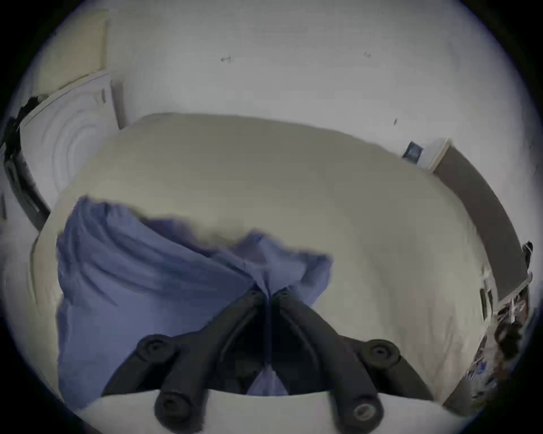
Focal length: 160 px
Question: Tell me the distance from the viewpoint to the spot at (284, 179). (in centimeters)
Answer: It's about 33.9 centimeters away.

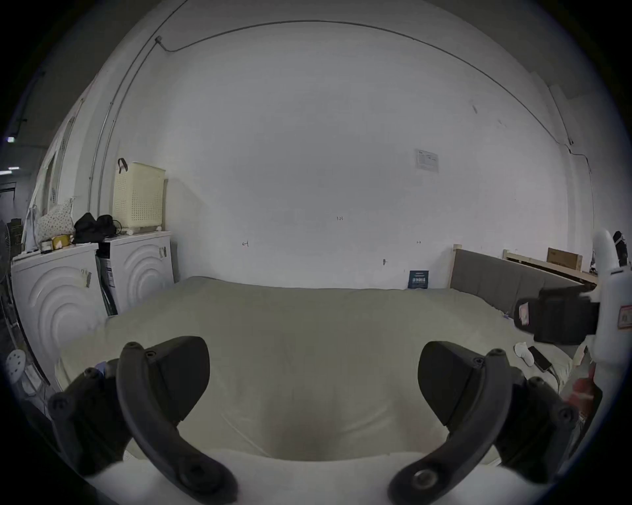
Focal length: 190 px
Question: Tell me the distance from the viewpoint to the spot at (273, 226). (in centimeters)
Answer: It's about 122.7 centimeters away.

